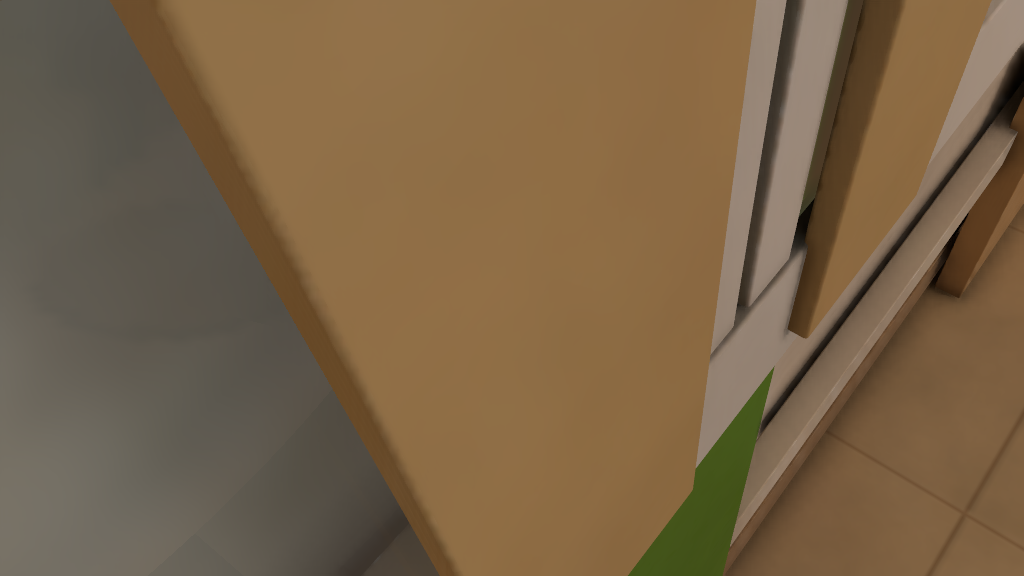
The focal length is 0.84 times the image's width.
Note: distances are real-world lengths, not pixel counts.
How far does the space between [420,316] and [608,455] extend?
0.138 m

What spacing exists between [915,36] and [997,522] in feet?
3.421

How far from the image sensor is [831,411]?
1168 mm

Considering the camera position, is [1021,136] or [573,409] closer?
[573,409]

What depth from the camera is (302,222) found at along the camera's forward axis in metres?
0.109

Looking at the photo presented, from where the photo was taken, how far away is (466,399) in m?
0.169

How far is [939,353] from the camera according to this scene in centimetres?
128.5

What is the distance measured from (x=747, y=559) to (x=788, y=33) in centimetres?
101.3

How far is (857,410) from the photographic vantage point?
1247mm

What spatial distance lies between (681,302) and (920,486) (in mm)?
1089

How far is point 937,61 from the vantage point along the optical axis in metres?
0.352

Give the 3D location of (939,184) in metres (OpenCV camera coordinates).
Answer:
(0.525, -0.127, 1.056)

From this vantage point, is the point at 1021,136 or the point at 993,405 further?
the point at 993,405

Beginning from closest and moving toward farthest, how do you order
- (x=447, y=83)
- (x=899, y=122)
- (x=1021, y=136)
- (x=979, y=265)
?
(x=447, y=83)
(x=899, y=122)
(x=1021, y=136)
(x=979, y=265)

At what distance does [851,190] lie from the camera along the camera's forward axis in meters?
0.346

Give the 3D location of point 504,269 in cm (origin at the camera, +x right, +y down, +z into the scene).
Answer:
(-0.1, -0.3, 15.6)

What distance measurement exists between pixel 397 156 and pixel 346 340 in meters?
0.030

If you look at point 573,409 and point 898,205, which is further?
point 898,205

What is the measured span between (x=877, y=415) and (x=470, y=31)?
4.138 feet

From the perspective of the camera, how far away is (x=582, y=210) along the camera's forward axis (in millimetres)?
168

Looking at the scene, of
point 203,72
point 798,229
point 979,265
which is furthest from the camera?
point 979,265

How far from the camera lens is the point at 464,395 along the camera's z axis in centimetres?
16.8

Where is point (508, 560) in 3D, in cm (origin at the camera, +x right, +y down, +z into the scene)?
(-0.1, 7.5, 23.8)
